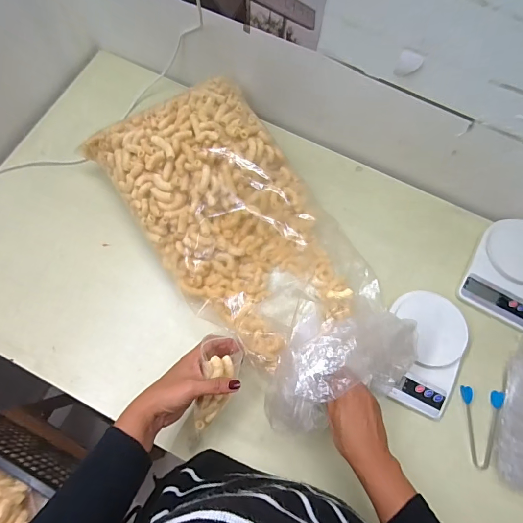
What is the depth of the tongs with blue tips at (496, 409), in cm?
56.4
